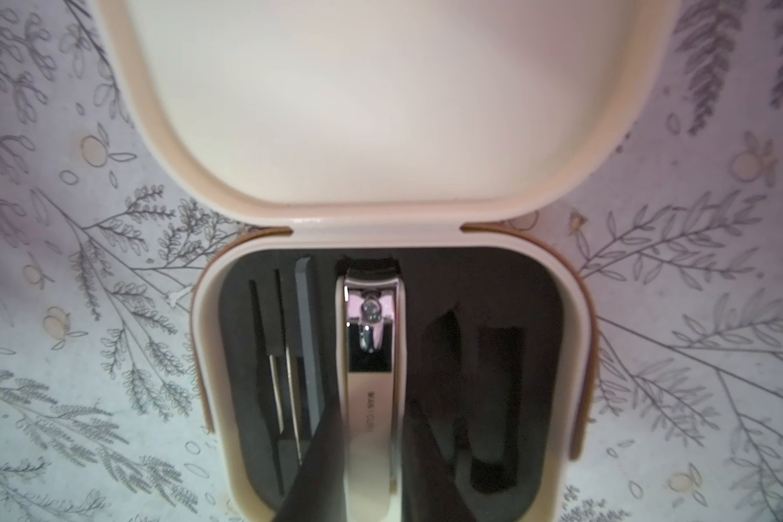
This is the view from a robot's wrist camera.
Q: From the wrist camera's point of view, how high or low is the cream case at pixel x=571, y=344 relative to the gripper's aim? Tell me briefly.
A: Roughly 2.5 centimeters up.
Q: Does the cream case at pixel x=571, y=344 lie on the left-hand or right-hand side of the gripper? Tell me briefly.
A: For the cream case at pixel x=571, y=344, it's right.
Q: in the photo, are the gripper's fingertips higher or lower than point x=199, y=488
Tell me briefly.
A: The gripper's fingertips are higher in the photo.
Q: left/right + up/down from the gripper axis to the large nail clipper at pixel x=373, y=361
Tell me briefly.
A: You'd go 0.0 centimeters to the left and 2.3 centimeters up.
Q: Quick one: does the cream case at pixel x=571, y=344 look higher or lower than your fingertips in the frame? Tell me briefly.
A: In the frame, the cream case at pixel x=571, y=344 appears higher than the fingertips.
